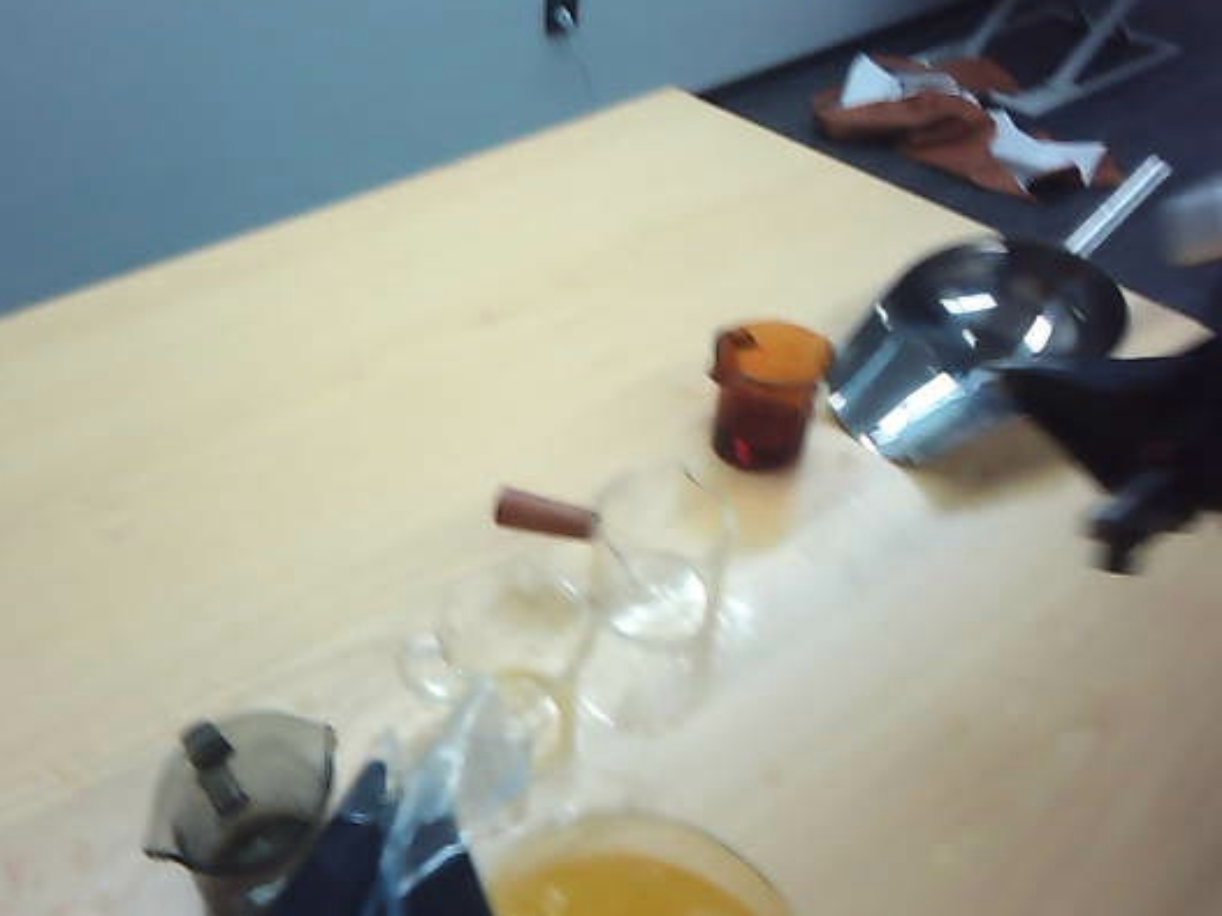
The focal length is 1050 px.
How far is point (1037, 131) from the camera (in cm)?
255.6
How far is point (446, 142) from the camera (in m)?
2.170
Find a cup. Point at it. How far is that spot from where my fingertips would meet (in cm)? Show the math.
Where the fingertips would meet: at (396, 805), depth ≈ 9.5 cm
Cup: at (770, 367), depth ≈ 51.9 cm
Forward = object depth - fingertip depth = 51.9 - 9.5 = 42.4 cm
Right of the fingertips ≈ 14.3 cm
Down from the fingertips ≈ -4.6 cm
Total distance = sqrt(forward^2 + right^2 + down^2) = sqrt(42.4^2 + 14.3^2 + (-4.6)^2) = 45.0 cm
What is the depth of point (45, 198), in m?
1.655
